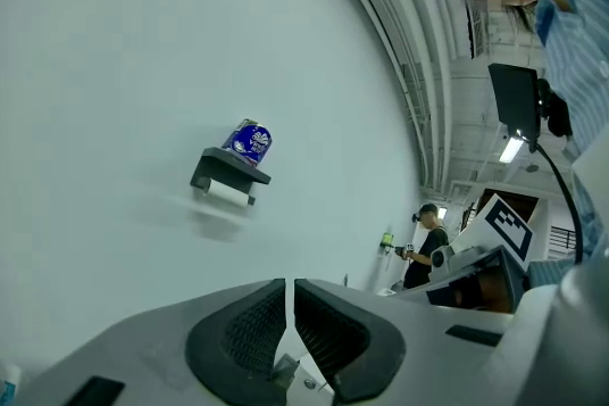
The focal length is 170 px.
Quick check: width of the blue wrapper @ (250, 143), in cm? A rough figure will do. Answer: Looks like 9 centimeters.
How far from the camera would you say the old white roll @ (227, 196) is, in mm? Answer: It's about 372 millimeters away.
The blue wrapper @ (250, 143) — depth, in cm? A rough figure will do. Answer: Looks like 39 centimeters.
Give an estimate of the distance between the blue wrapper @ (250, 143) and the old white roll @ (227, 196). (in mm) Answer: They're about 132 millimeters apart.
